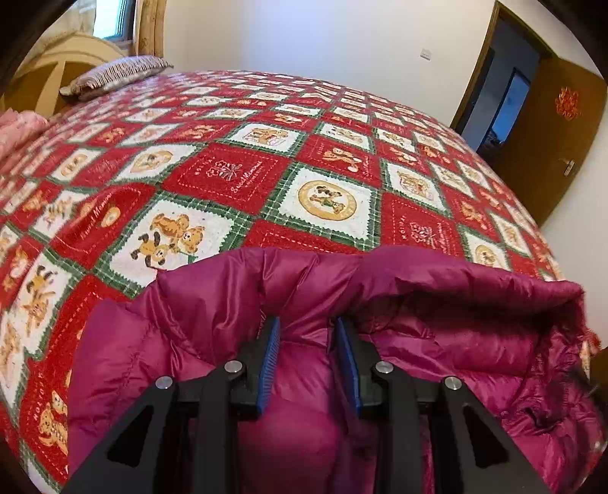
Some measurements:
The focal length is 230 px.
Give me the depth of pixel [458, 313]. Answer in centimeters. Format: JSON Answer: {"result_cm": 11.7}
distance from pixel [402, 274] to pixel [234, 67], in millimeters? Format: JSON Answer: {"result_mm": 2045}
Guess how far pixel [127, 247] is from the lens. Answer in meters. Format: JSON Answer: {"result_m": 0.130}
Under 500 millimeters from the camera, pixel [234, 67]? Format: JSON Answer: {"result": false}
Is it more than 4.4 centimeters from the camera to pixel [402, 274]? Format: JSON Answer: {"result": true}
